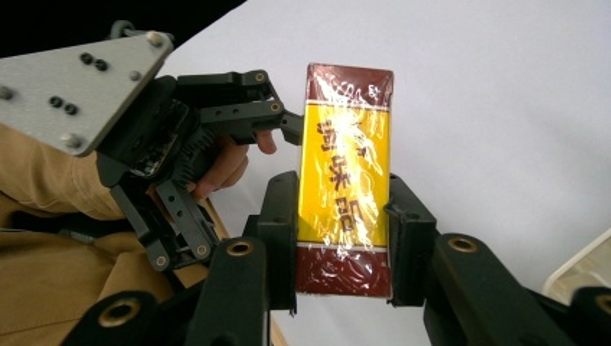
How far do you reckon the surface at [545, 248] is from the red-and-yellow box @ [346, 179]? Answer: Approx. 23.8cm.
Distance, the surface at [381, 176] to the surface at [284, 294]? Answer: Approx. 4.3cm.
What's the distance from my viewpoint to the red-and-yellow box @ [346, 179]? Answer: Approx. 9.2cm.
